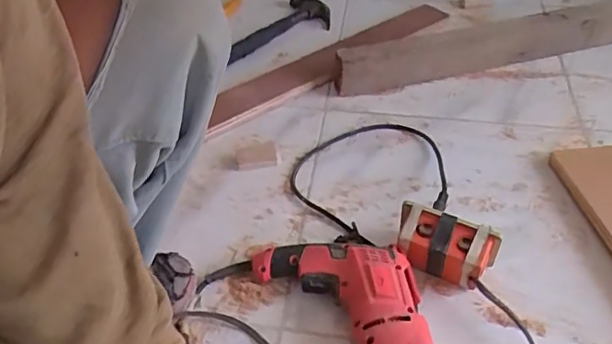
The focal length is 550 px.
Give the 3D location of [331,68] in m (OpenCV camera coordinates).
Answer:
(0.046, -0.190, 1.017)

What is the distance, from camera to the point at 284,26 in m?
1.198

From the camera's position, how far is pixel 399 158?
0.874 m

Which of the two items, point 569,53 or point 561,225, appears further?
point 569,53

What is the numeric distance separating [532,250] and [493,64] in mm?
487

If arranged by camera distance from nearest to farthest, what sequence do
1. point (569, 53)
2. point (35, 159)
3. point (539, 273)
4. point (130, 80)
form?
point (35, 159), point (130, 80), point (539, 273), point (569, 53)

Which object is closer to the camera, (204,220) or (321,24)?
(204,220)

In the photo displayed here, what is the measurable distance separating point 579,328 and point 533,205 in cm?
21.0

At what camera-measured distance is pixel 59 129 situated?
243 millimetres

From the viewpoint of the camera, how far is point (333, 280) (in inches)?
25.17

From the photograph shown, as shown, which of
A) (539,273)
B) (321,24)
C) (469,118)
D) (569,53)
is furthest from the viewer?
(321,24)

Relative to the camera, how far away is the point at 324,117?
95.9 centimetres

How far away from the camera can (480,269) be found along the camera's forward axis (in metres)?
0.636

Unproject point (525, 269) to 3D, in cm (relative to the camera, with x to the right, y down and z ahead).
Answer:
(28.4, 12.7, 71.9)

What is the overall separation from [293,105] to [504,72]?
0.437 meters

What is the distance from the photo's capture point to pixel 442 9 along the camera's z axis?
135.1 cm

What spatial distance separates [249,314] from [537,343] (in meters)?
0.325

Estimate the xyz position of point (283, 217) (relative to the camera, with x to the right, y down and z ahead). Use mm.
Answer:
(-31, 62, 760)

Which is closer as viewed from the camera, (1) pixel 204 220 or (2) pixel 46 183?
(2) pixel 46 183

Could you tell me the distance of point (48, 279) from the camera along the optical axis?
25.3 cm

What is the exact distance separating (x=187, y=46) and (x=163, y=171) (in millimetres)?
94

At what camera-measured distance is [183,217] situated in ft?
2.562
